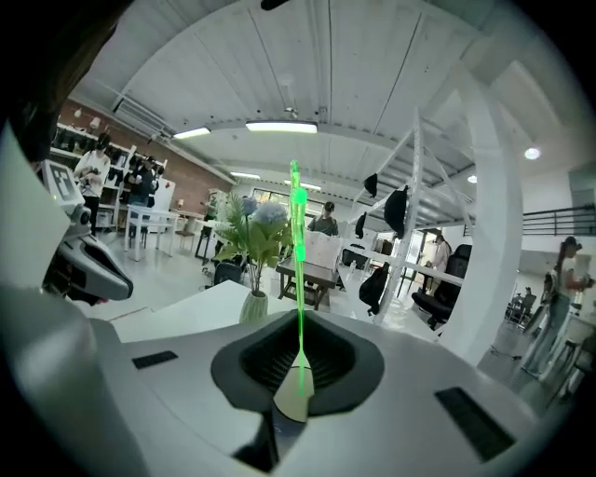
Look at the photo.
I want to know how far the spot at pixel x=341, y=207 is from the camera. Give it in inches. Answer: It's roughly 198.5 inches from the lens.
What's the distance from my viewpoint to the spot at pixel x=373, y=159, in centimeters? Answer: Maybe 290.5 centimeters.
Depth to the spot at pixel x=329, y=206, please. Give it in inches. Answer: The spot at pixel x=329, y=206 sits about 108.0 inches away.
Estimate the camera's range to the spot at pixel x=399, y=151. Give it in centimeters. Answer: Approximately 96.8 centimeters.
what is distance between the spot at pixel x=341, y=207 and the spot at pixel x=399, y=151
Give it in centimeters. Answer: Looks like 414.1 centimeters.
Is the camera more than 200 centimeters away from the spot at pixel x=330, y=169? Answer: Yes.
